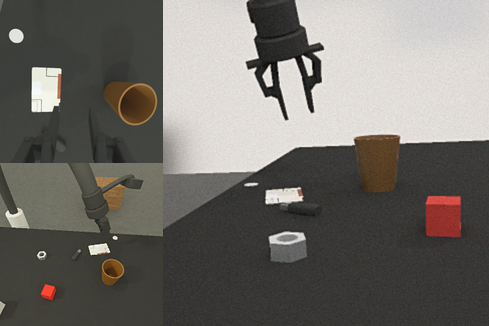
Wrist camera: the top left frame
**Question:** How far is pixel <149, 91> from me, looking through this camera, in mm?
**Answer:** 234

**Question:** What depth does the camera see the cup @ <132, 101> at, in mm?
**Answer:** 279

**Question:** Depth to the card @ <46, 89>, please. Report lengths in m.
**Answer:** 0.262

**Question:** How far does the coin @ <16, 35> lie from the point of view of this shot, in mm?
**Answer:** 233

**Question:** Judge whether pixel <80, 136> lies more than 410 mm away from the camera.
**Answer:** no

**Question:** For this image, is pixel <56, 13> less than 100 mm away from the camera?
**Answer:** no

